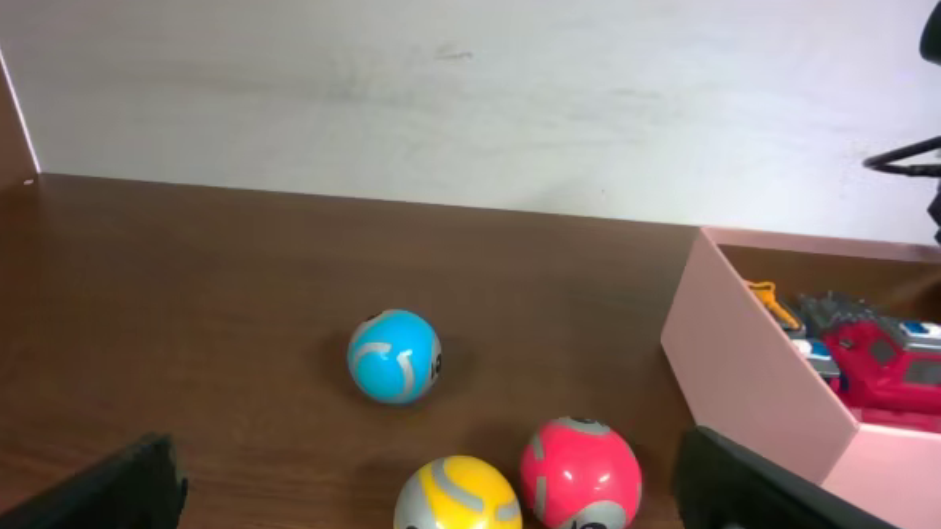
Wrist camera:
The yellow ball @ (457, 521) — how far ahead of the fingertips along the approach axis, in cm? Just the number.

7.9

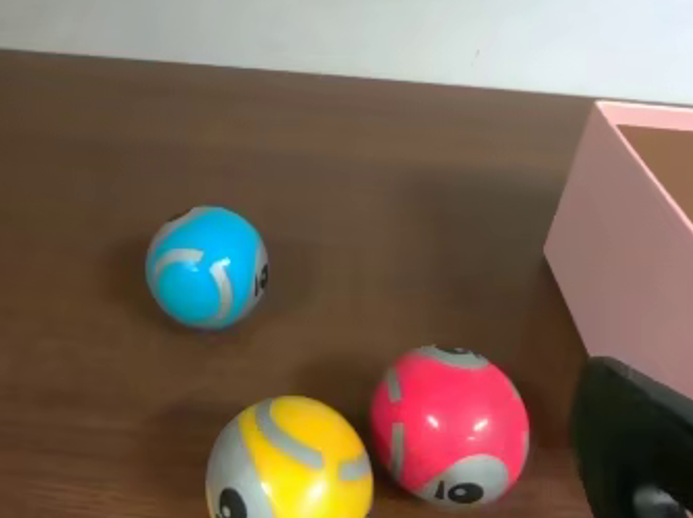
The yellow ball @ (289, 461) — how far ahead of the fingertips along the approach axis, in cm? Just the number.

8.5

